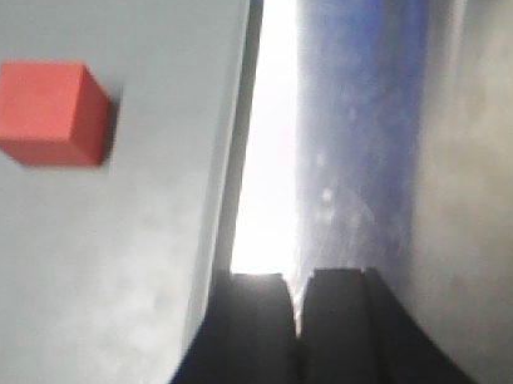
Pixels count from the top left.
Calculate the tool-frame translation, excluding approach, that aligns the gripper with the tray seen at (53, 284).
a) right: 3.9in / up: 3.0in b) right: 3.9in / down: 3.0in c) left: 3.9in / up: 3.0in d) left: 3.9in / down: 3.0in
d
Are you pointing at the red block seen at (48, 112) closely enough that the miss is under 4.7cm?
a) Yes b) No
b
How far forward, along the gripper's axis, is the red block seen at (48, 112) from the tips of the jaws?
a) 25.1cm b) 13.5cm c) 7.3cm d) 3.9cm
b
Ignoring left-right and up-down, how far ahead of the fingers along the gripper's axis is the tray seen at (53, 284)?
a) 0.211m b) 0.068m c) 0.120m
c
